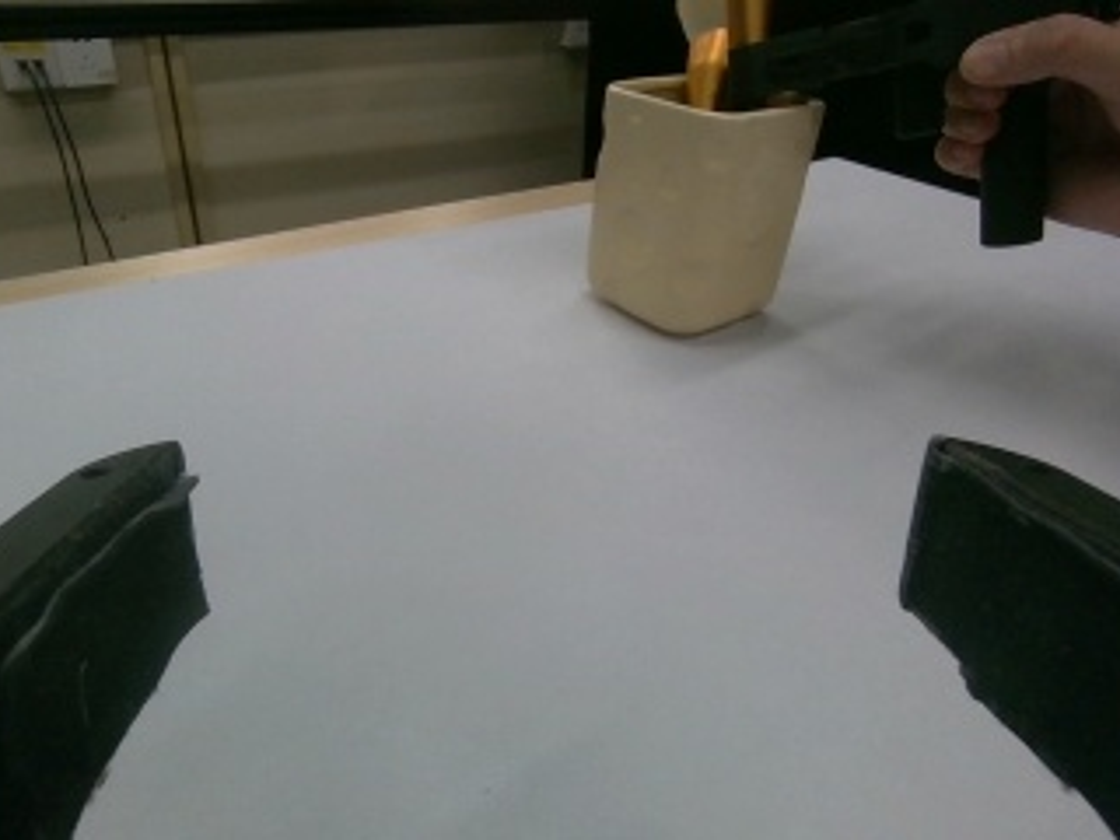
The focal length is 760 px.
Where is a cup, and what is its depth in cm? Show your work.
Position in the image: (701, 169)
Edges: (675, 330), (713, 113)
Size in the image = sqrt((713 - 675)**2 + (330 - 113)**2) = 220 px
Actual size ~ 10.1 cm
Depth = focal length * actual size / size in the image = 760 * 10.1 / 220 = 34.9 cm
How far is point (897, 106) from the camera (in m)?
0.33
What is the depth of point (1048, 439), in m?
0.32
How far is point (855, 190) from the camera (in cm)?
60.1
